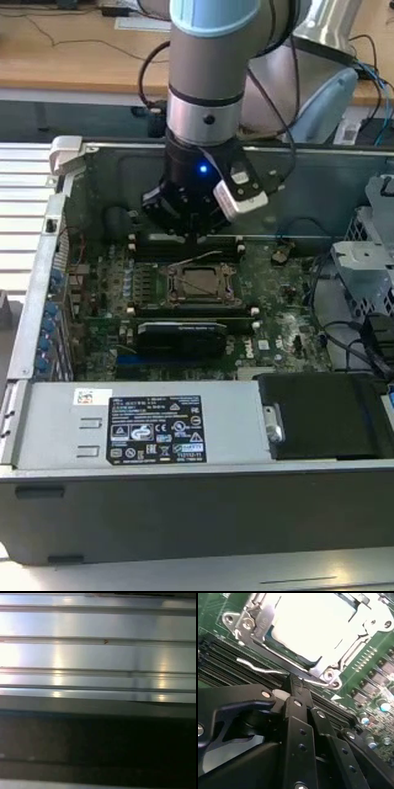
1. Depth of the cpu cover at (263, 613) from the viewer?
~5.4 inches
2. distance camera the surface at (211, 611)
~5.6 inches
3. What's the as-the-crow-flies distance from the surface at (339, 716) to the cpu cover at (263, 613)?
~4.2 inches
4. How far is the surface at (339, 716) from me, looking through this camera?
~7.4 inches
